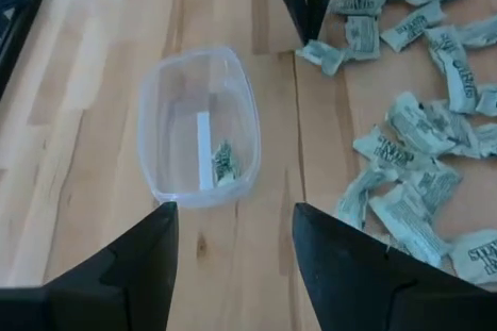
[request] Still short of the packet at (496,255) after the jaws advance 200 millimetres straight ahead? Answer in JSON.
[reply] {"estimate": false}
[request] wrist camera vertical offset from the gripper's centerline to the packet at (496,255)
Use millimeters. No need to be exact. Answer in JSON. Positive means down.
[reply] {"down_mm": 77}
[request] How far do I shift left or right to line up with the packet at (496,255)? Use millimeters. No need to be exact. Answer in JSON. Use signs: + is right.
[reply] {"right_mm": 175}
